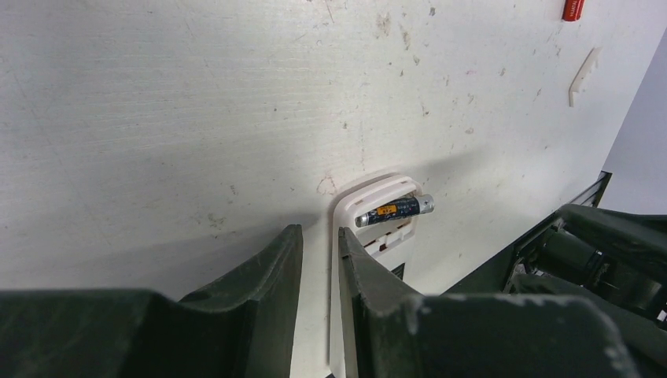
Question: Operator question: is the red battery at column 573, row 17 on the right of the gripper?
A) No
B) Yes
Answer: B)

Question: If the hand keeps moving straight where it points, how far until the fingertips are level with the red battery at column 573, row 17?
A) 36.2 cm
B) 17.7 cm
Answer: B)

